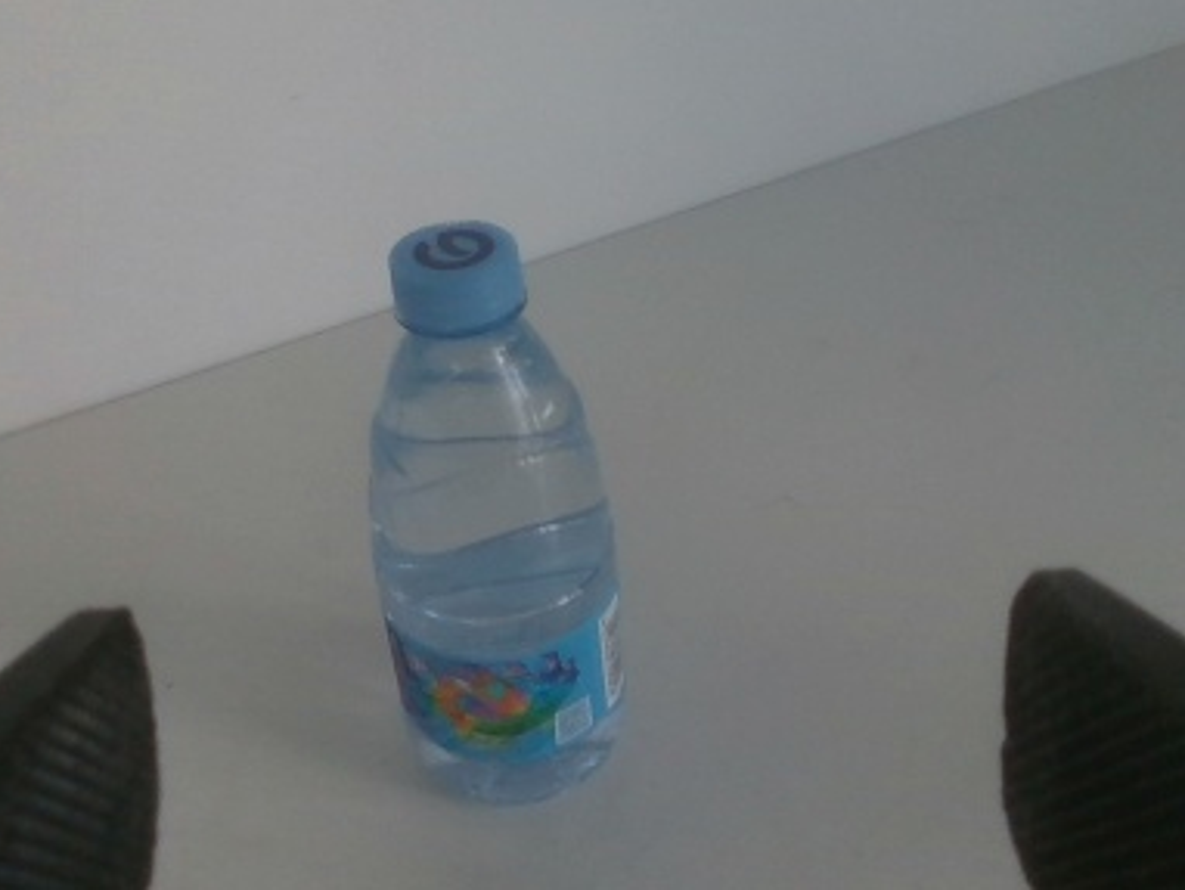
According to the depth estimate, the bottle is 35.1 centimeters from the camera.
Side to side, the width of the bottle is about 6.2 centimeters.
